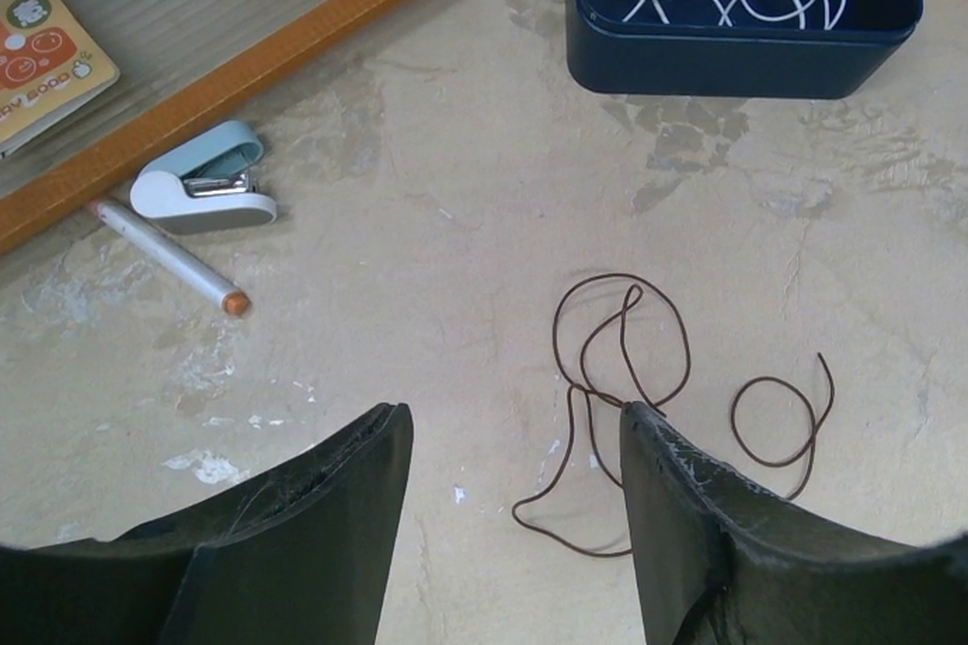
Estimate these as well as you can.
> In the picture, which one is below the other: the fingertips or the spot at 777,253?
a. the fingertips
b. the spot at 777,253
a. the fingertips
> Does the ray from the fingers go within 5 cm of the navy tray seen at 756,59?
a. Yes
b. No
b. No
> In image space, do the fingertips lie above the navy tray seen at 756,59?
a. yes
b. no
b. no
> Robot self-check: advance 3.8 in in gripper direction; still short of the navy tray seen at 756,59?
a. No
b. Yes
b. Yes
